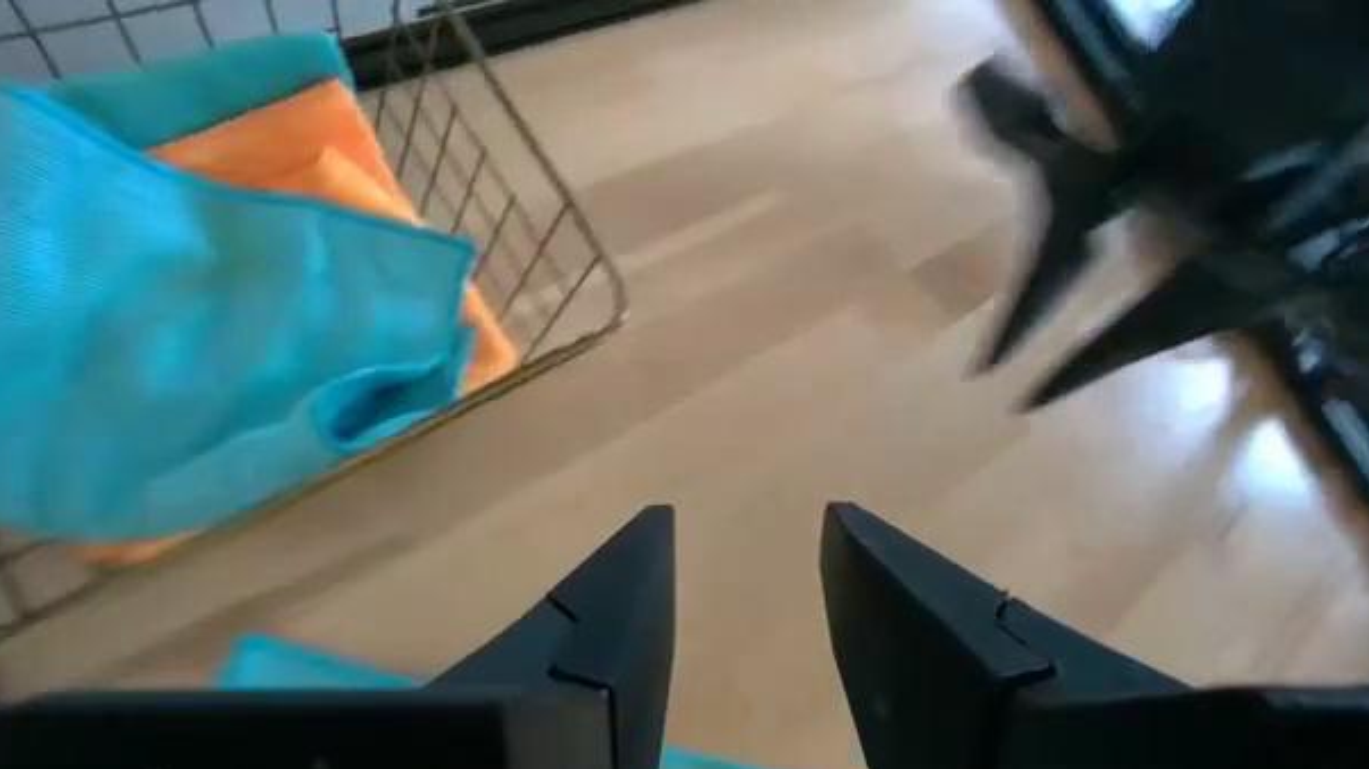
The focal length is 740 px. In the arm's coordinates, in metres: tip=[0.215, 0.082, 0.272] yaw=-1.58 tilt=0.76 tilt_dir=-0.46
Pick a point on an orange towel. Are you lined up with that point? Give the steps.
Orange towel: pixel (299, 149)
Where the gripper would land if it went straight down: (470, 626)
Offset right in the image ≈ -0.101 m
Offset up in the image ≈ 0.195 m
Image right, in the arm's axes = (cos(yaw), sin(yaw)) = (cos(-1.58), sin(-1.58)) = (-0.009, -1.000)
Image up, in the arm's axes = (-sin(yaw), cos(yaw)) = (1.000, -0.009)
Move = offset right * image right + offset up * image up = -0.101 * (-0.009, -1.000) + 0.195 * (1.000, -0.009) = (0.196, 0.099) m
Target = tip + move = (0.215, 0.082) + (0.196, 0.099) = (0.411, 0.181) m
Distance to move = sqrt(0.196^2 + 0.099^2) = 0.220 m
Lined up (within 0.02 m)? 0.220 >= 0.02, so no
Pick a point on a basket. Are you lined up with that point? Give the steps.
Basket: pixel (476, 174)
Where the gripper would land if it went straight down: (470, 626)
Offset right in the image ≈ -0.020 m
Offset up in the image ≈ 0.248 m
Image right, in the arm's axes = (cos(yaw), sin(yaw)) = (cos(-1.58), sin(-1.58)) = (-0.009, -1.000)
Image up, in the arm's axes = (-sin(yaw), cos(yaw)) = (1.000, -0.009)
Move = offset right * image right + offset up * image up = -0.020 * (-0.009, -1.000) + 0.248 * (1.000, -0.009) = (0.248, 0.018) m
Target = tip + move = (0.215, 0.082) + (0.248, 0.018) = (0.463, 0.100) m
Distance to move = sqrt(0.248^2 + 0.018^2) = 0.249 m
Lined up (within 0.02 m)? 0.249 >= 0.02, so no
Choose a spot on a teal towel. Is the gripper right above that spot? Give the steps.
Teal towel: pixel (153, 103)
Where the gripper would land if it went straight down: (470, 626)
Offset right in the image ≈ -0.155 m
Offset up in the image ≈ 0.197 m
Image right, in the arm's axes = (cos(yaw), sin(yaw)) = (cos(-1.58), sin(-1.58)) = (-0.009, -1.000)
Image up, in the arm's axes = (-sin(yaw), cos(yaw)) = (1.000, -0.009)
Move = offset right * image right + offset up * image up = -0.155 * (-0.009, -1.000) + 0.197 * (1.000, -0.009) = (0.198, 0.153) m
Target = tip + move = (0.215, 0.082) + (0.198, 0.153) = (0.413, 0.235) m
Distance to move = sqrt(0.198^2 + 0.153^2) = 0.250 m
Lined up (within 0.02 m)? 0.250 >= 0.02, so no
